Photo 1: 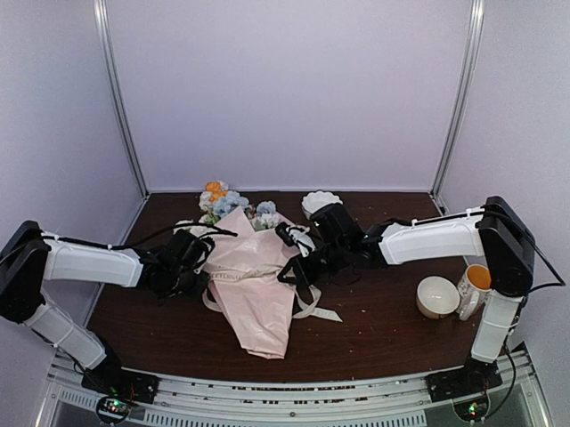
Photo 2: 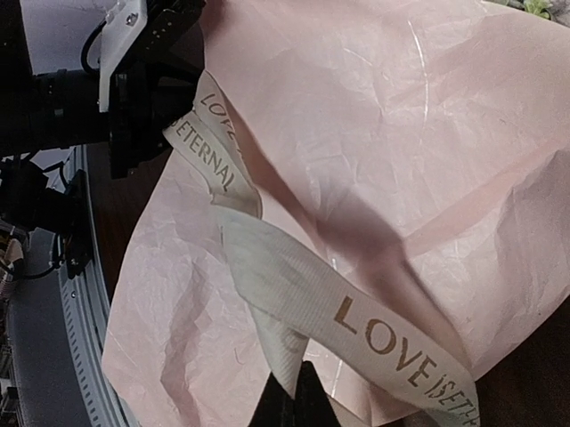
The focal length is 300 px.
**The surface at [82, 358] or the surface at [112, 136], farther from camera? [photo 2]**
Looks like the surface at [82, 358].

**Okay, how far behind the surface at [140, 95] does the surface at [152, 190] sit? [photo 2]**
0.151m more distance.

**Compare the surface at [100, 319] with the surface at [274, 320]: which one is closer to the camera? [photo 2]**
the surface at [274, 320]

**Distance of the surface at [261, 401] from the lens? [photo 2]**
I'd say 0.067m.

